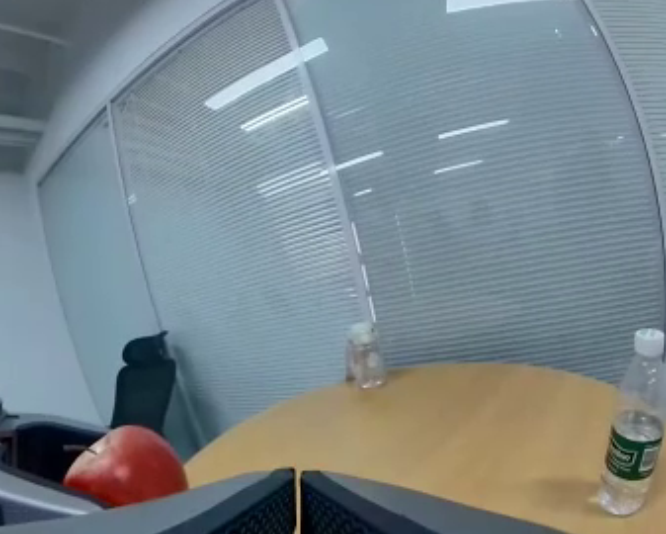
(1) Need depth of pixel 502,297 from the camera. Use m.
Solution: It's about 0.894 meters away.
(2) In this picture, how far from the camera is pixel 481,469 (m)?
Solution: Pixel 481,469 sits about 0.373 meters away.
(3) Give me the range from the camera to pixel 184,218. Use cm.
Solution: Its depth is about 124.0 centimeters.
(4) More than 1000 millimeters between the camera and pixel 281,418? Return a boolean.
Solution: False
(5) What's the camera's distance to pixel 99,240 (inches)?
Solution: 57.0 inches.
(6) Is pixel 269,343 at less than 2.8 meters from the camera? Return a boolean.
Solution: True
